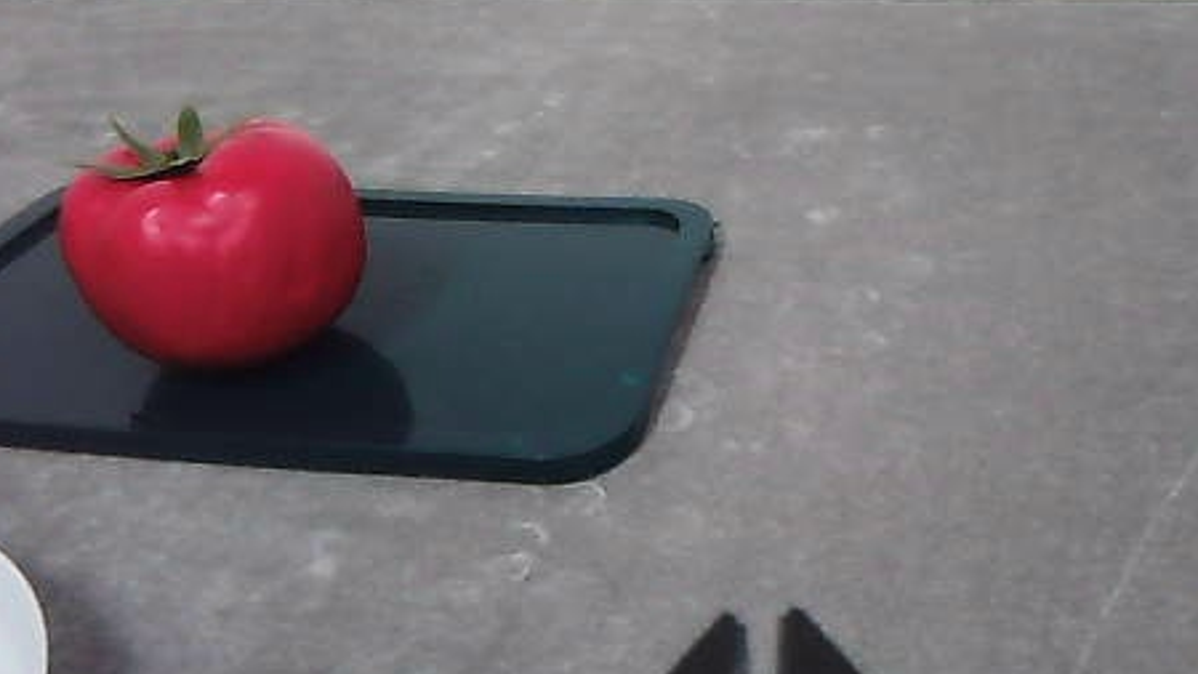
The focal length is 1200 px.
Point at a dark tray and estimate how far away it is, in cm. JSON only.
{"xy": [501, 347], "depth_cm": 38.6}
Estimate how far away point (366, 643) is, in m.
0.285
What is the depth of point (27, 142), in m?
0.549
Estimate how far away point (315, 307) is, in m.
0.364
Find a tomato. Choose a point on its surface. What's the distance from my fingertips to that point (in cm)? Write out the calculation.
Where the fingertips would meet: pixel (765, 652), depth ~ 12.3 cm
Tomato: pixel (216, 249), depth ~ 34.1 cm
Forward = object depth - fingertip depth = 34.1 - 12.3 = 21.8 cm
Right of the fingertips ~ -15.4 cm
Down from the fingertips ~ -6.2 cm
Distance = sqrt(forward**2 + right**2 + down**2) = sqrt(21.8**2 + (-15.4)**2 + (-6.2)**2) = 27.4 cm
